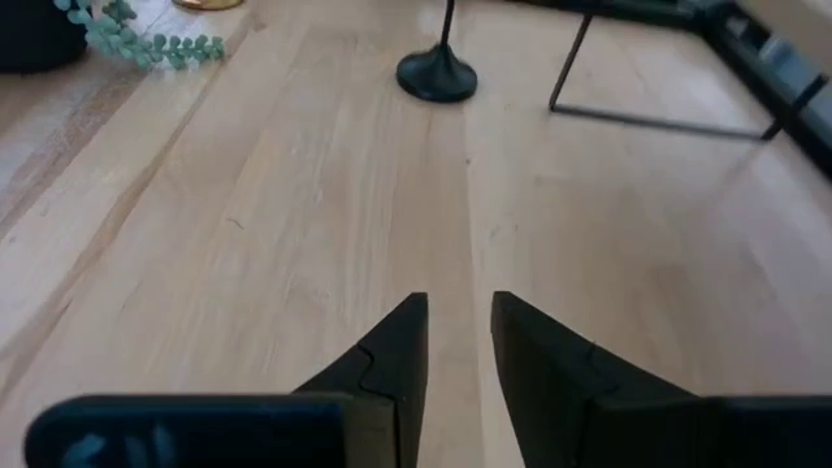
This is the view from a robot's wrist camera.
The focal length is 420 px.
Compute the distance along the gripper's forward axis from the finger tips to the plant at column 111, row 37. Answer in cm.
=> 21.9 cm
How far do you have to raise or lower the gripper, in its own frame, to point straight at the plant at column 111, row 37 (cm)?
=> 8.5 cm up
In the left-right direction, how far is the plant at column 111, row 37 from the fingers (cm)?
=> 22.1 cm to the left
